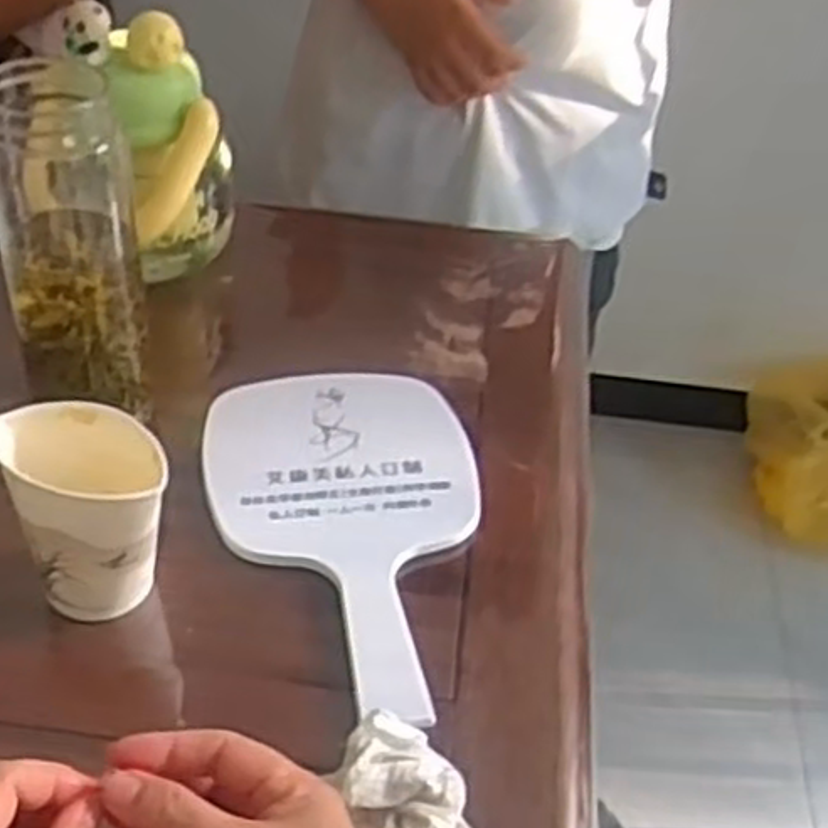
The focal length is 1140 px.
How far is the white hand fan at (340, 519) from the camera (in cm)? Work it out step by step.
Edge pixels: (358, 373), (360, 718)
Actual size ≈ 18.1 cm
Size in the image = √((360 − 358)² + (718 − 373)²) = 345 px
Depth = focal length × actual size ÷ size in the image = 1140 × 18.1 ÷ 345 = 59.8 cm
